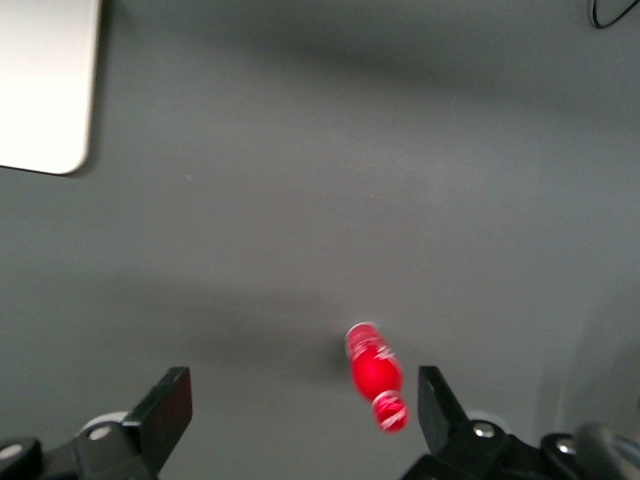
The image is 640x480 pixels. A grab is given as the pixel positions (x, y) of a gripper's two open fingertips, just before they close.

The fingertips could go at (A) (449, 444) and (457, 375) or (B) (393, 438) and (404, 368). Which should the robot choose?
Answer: B

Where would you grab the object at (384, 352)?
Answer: [[359, 406], [408, 385]]

